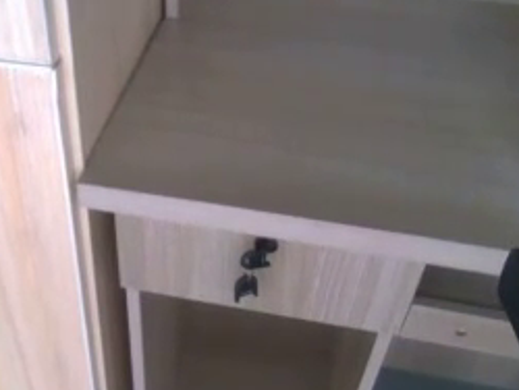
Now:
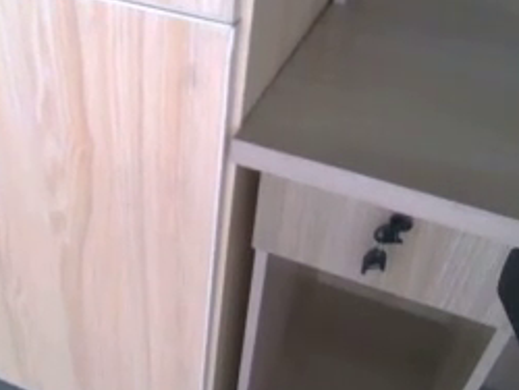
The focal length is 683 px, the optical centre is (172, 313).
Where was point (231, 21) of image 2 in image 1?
[50, 63]
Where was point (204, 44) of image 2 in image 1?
[26, 90]
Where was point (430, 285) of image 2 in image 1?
[305, 301]
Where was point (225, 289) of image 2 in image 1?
[102, 331]
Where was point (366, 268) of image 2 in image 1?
[239, 295]
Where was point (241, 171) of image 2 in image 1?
[94, 214]
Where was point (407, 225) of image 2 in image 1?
[272, 247]
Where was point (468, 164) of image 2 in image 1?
[321, 176]
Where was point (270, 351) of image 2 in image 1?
[165, 376]
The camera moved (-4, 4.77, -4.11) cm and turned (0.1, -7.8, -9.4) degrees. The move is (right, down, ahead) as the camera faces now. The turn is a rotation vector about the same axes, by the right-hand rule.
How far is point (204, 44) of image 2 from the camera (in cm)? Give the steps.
In image 1: (26, 90)
Lens distortion: small
Without the rotation = (26, 90) rotated by (-0.1, 7.8, 9.4) degrees = (158, 82)
Shift in x = 158 - 204 = -46 px
Pixels from centre = 158 - 172 = -14 px
Depth = (focal length × move right - pixels from centre × move ahead) / shift = (683 × (-4) - (-14) × (-4.11)) / (-46) = (-2732 - 57.54) / (-46) = -2789.54 / (-46) = 60.6 cm
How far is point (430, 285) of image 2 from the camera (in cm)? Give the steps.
In image 1: (305, 301)
Lens distortion: small
Without the rotation = (305, 301) rotated by (-0.1, 7.8, 9.4) degrees = (404, 332)
Shift in y = 332 - 285 = 47 px
Pixels from centre = 332 - 313 = 19 px
Depth = (focal length × move down - pixels from centre × move ahead) / shift = (683 × 4.77 - 19 × (-4.11)) / 47 = (3257.91 - (-78.09)) / 47 = 3336 / 47 = 71.0 cm
